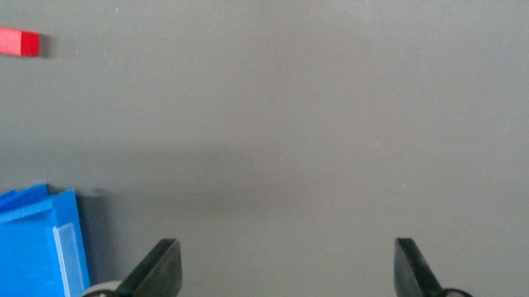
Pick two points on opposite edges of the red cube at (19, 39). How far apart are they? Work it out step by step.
Physical span ≈ 3.7 cm
Endpoints: (18, 55), (21, 30)
Span in pixels = √((21 − 18)² + (55 − 30)²) = 25 px
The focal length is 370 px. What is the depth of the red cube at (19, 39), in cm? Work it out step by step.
Distance from the camera = focal length × physical span / span in pixels = 370 × 3.7 / 25 = 54.8 cm
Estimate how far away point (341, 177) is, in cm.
60.4
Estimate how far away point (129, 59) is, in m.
0.566
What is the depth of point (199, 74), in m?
0.571
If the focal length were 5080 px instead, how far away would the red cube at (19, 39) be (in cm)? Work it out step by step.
Distance from the camera = focal length × physical span / span in pixels = 5080 × 3.7 / 25 = 751.8 cm
